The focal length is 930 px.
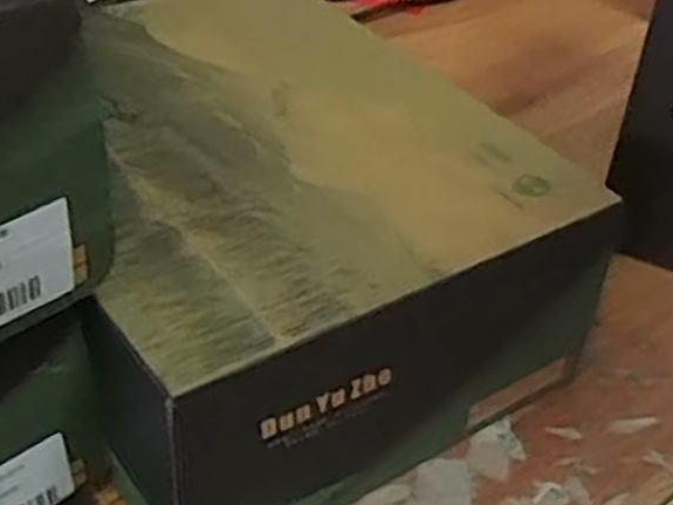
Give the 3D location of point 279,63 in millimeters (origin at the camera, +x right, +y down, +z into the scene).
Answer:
(-33, -109, 553)

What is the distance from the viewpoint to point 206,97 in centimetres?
52.0

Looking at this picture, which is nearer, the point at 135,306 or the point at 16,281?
the point at 16,281

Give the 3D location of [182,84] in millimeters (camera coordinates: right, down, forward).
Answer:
(-85, -93, 533)

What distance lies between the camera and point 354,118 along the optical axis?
1.676 ft

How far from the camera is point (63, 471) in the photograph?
42.8cm

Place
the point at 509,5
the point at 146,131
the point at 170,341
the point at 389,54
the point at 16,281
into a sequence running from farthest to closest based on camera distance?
the point at 509,5
the point at 389,54
the point at 146,131
the point at 170,341
the point at 16,281

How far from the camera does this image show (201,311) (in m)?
0.384

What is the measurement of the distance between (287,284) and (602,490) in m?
0.211

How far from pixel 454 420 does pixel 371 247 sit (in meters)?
0.116

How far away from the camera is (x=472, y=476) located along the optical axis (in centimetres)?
48.5

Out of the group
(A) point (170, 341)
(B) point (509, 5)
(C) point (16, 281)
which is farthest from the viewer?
(B) point (509, 5)

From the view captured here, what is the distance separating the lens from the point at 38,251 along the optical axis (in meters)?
0.332

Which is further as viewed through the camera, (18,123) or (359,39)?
(359,39)

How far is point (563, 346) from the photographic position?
1.663 feet

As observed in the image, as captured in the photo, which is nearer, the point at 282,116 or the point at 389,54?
the point at 282,116

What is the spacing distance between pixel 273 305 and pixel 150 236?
0.070 m

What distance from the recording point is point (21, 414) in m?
0.394

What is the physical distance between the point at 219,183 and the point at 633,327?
28.6 centimetres

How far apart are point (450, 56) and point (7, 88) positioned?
64.1 cm

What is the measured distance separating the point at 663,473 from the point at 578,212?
156mm

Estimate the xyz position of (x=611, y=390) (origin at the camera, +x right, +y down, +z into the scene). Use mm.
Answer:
(162, 81, 538)

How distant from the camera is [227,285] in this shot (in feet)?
1.303
